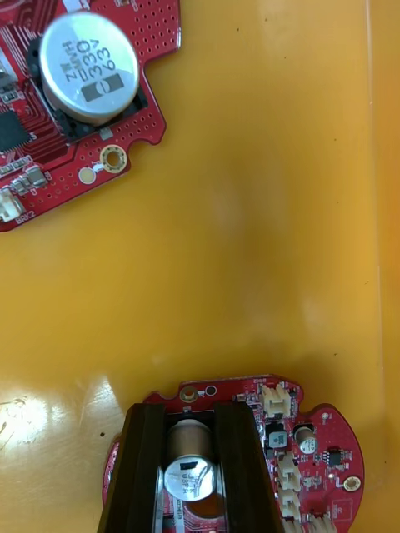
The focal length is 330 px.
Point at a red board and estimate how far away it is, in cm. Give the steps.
Location: (152, 30)
Edges: (18, 115), (162, 115)
Size in pixels = 162 - 18 = 144 px
Physical size ≈ 3.0 cm
Distance = focal length · physical size / size in pixels = 330 · 3.0 / 144 = 6.9 cm
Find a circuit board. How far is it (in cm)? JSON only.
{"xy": [317, 469], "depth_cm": 10.7}
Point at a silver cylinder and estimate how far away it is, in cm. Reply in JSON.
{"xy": [191, 469], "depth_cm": 8.4}
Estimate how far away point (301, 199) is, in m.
0.097
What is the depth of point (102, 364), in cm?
9.6
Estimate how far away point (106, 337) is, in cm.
9.4
